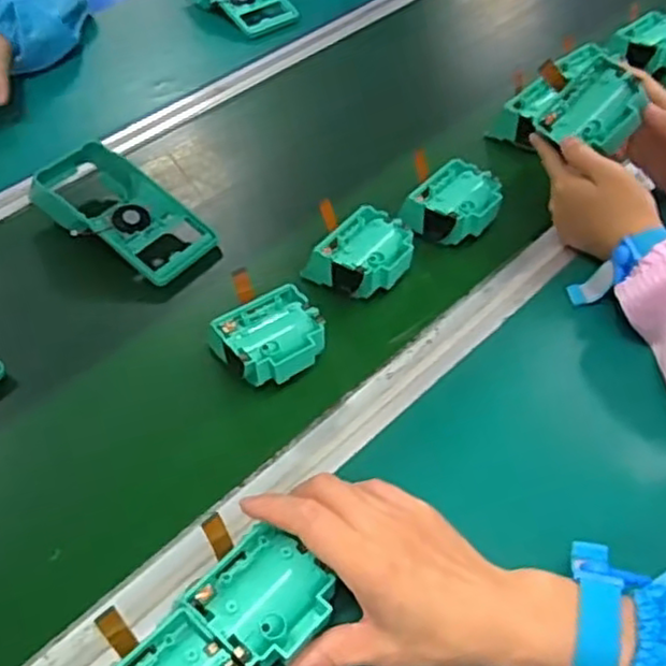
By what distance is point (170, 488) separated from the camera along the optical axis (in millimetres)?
511

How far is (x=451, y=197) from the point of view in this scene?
642mm

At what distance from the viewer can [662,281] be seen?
0.515 m

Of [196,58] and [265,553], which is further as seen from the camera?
[196,58]

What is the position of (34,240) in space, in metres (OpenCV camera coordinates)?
(-0.286, -0.089, 0.669)

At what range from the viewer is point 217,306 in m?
0.623

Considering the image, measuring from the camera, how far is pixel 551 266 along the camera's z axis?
2.029ft

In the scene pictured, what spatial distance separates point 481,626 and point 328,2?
108.5 cm

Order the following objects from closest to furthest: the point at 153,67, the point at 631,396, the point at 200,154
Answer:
the point at 631,396
the point at 200,154
the point at 153,67

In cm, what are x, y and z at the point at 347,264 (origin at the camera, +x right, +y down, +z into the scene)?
(1.1, -5.5, 58.4)

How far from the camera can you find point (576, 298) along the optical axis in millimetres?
592

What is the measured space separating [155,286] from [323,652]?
35.9 cm

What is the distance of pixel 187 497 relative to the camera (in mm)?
512

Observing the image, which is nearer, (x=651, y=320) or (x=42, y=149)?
(x=651, y=320)

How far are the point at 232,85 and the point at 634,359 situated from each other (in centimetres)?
55.0

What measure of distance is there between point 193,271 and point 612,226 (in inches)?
13.95

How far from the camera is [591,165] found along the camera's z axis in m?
0.573

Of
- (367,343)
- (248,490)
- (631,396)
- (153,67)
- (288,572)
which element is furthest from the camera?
(153,67)

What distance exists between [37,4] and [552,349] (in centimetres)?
73.8

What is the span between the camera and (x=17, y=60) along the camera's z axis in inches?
33.89

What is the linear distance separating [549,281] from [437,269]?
9.4 centimetres

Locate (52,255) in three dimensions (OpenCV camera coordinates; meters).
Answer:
(-0.264, -0.073, 0.655)
